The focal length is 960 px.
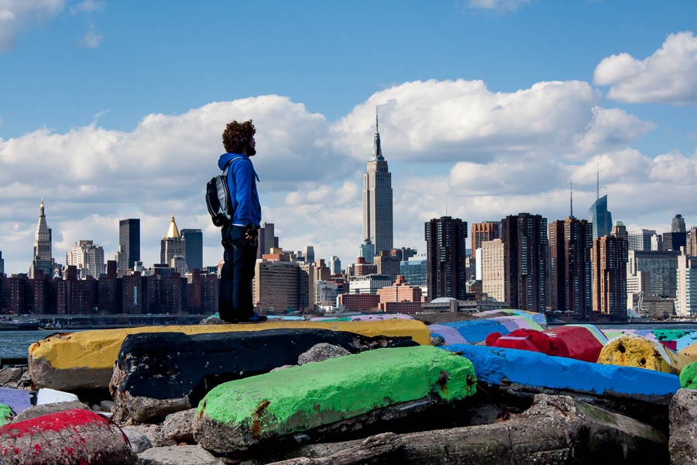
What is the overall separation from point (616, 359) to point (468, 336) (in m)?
4.06

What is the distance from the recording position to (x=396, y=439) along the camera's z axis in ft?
18.4

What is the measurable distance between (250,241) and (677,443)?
502 cm

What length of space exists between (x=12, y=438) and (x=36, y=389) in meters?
3.96

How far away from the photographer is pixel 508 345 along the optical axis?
897 cm

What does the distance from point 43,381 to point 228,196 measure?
272cm

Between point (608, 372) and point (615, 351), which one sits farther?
point (615, 351)

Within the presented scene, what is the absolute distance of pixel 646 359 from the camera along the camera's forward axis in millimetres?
8586

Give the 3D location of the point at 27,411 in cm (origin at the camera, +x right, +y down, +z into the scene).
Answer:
(-210, 118, 630)

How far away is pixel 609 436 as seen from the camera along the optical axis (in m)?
6.42

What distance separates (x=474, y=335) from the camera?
1275 cm

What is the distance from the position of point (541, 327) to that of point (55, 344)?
978 cm

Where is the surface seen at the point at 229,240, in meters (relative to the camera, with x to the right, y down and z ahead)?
(-1.25, 0.09, 10.11)

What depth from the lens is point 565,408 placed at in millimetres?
6316

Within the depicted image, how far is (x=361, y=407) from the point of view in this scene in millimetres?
5934

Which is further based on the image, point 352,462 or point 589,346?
point 589,346

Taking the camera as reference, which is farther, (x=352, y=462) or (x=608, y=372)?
(x=608, y=372)

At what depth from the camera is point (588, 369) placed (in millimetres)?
7098

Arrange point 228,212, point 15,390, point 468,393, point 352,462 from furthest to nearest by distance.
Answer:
point 228,212, point 15,390, point 468,393, point 352,462

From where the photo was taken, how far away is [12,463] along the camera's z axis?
15.8 feet

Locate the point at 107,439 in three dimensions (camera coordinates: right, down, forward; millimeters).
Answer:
(-1286, 1105, 5125)

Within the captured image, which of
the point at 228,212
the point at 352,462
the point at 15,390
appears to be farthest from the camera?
the point at 228,212

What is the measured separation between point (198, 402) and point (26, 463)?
250 centimetres
